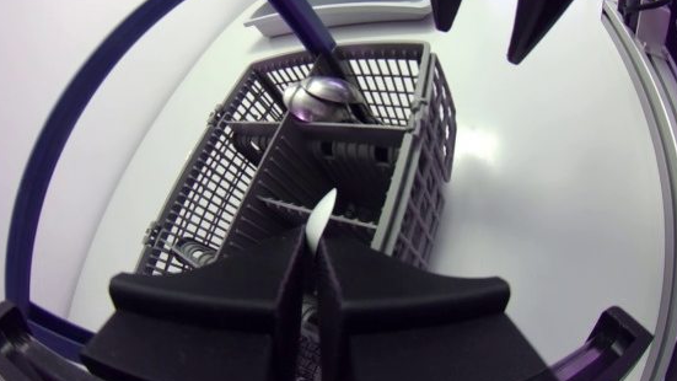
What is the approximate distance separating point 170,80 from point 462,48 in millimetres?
740

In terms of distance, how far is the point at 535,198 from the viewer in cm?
23.8

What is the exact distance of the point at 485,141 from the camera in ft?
0.930

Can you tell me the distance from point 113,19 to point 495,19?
0.837 m

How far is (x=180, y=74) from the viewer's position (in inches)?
25.59

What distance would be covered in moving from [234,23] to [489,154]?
0.728 meters

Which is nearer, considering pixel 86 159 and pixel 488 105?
pixel 488 105

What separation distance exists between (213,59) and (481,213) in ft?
2.283

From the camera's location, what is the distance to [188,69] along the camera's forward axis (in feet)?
2.145

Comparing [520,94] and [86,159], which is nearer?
[520,94]

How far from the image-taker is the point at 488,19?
0.353m

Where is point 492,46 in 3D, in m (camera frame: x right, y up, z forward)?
(0.236, 0.206, 0.329)

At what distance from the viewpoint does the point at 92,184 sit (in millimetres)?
494

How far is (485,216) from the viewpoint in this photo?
253mm

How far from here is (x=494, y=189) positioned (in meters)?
0.260

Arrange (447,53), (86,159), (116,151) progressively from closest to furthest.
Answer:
(447,53)
(86,159)
(116,151)

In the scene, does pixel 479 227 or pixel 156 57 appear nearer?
pixel 479 227

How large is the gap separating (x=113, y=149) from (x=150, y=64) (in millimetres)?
256

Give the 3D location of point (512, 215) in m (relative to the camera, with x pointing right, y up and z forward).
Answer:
(0.177, -0.029, 0.242)

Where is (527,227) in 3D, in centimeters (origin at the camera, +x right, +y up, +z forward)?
(19.0, -4.2, 23.1)

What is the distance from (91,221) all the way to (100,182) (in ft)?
0.362

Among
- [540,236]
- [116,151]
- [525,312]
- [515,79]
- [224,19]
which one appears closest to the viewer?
[525,312]

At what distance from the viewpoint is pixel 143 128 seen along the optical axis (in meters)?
0.609
